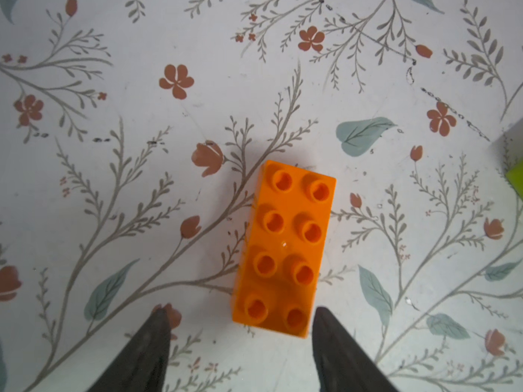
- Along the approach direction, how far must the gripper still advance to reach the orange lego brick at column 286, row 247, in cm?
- About 1.7cm, forward only.
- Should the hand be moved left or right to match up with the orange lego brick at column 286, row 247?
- Confirmed: right.
